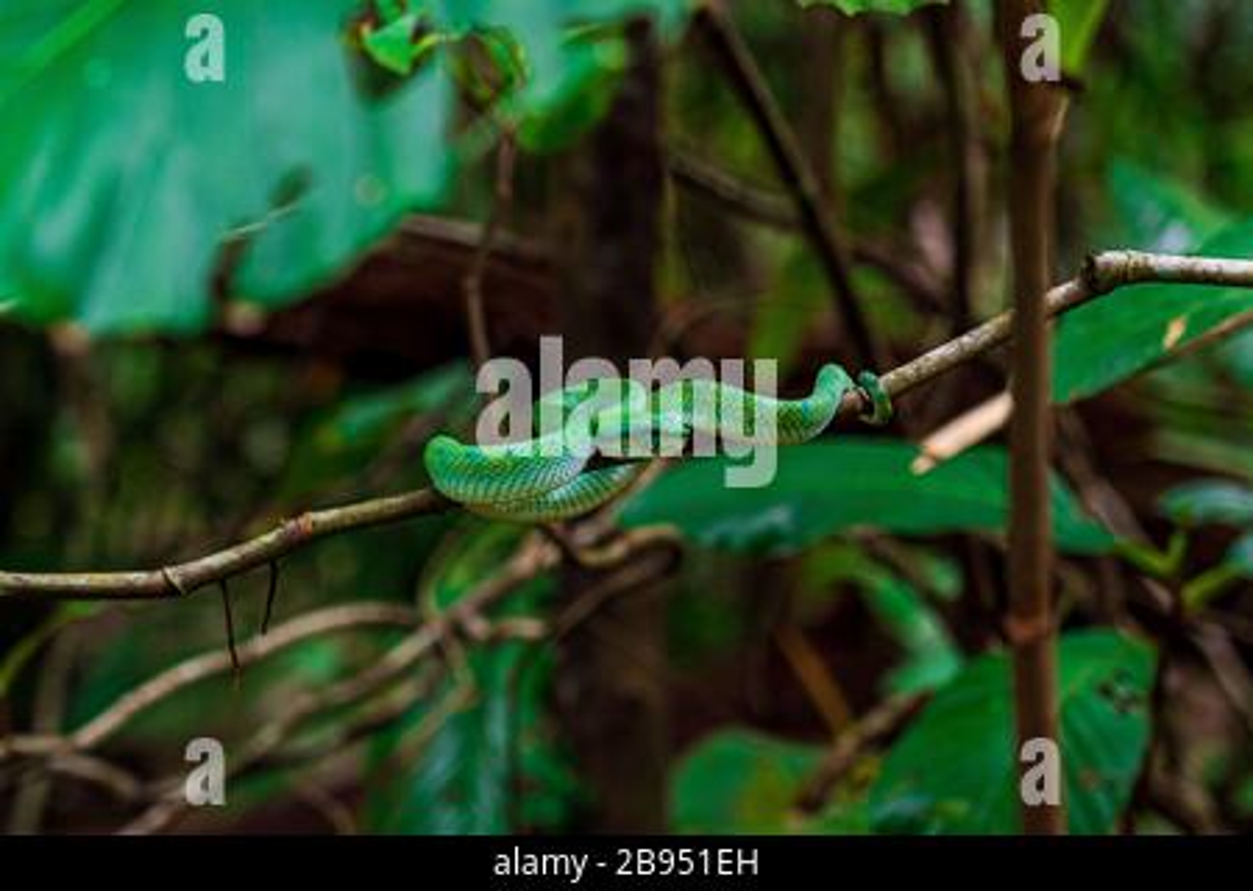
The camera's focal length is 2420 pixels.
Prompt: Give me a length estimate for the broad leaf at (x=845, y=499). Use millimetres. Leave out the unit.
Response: 230

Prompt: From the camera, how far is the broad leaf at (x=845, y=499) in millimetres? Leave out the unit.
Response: 1157

